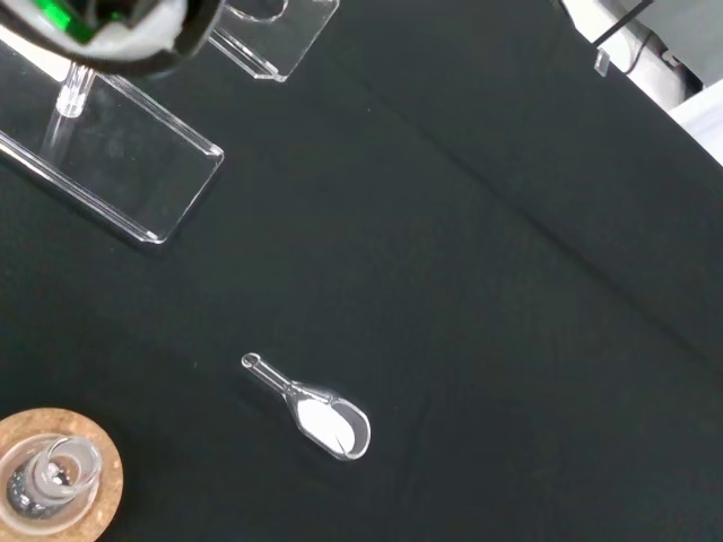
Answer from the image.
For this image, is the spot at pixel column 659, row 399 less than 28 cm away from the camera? no
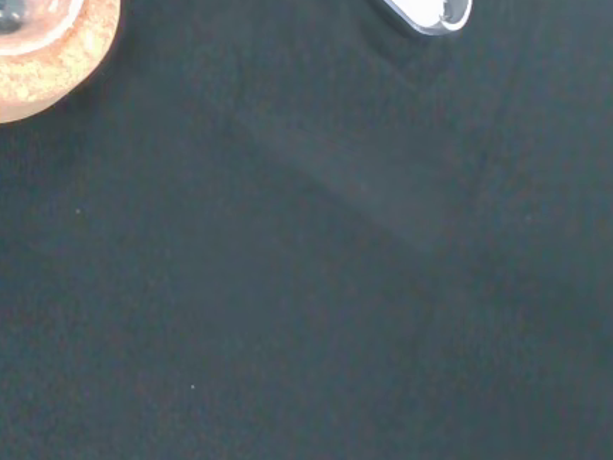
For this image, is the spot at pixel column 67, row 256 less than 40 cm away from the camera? yes
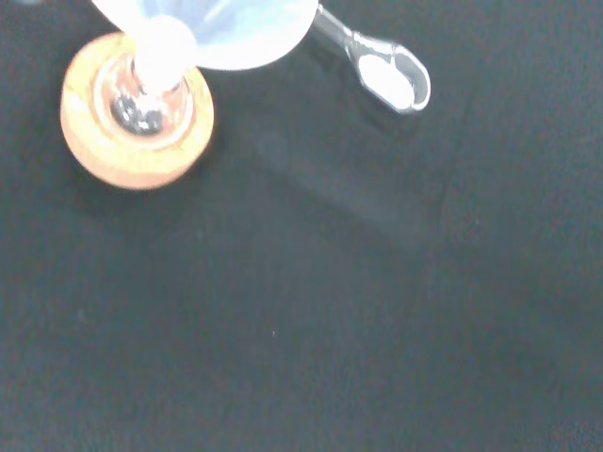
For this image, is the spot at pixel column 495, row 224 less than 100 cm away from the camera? yes
